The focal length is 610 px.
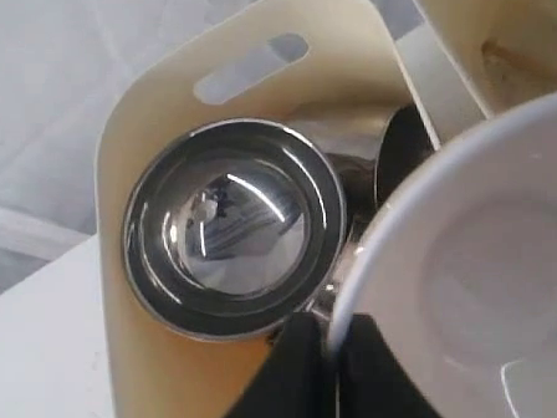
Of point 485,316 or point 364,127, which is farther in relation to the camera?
point 364,127

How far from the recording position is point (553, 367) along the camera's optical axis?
0.151 m

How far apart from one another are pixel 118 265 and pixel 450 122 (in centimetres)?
23.7

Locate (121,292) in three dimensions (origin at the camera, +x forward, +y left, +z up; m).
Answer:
(0.318, 0.079, -0.042)

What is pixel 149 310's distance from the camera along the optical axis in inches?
12.61

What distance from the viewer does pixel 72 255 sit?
1.836 ft

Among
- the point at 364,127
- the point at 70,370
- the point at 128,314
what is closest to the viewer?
the point at 128,314

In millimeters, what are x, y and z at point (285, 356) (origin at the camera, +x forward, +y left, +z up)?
(97, -1, -23)

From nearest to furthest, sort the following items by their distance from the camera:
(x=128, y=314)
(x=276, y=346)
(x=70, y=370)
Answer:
1. (x=276, y=346)
2. (x=128, y=314)
3. (x=70, y=370)

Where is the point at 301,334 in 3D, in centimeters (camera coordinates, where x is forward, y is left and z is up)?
(10.5, -0.4, -2.1)

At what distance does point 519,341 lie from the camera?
0.154 metres

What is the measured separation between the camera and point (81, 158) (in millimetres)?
557

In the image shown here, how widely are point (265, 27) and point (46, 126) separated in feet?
0.822

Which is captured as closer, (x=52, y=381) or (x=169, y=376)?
(x=169, y=376)

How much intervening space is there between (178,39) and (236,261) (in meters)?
0.217

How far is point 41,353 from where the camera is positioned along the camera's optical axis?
0.541 meters

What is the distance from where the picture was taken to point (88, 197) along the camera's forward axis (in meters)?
0.607

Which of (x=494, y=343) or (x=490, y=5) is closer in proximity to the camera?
(x=494, y=343)

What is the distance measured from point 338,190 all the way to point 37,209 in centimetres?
38.7

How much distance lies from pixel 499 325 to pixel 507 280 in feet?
0.039

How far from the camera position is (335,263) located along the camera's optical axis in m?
0.307

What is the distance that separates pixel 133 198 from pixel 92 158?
236mm

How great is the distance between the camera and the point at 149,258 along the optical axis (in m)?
0.336
